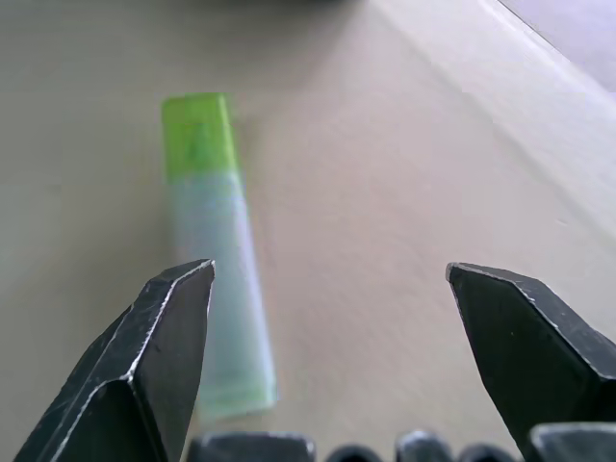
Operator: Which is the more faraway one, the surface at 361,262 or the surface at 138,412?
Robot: surface at 361,262
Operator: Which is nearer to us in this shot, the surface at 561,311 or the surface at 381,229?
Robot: surface at 561,311
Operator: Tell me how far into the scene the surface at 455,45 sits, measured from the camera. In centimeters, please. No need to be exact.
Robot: 17
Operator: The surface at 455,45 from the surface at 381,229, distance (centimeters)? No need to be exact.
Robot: 10
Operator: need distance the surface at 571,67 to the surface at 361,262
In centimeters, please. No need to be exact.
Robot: 14
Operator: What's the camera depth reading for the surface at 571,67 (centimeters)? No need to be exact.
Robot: 17
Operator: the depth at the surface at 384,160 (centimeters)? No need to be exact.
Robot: 15
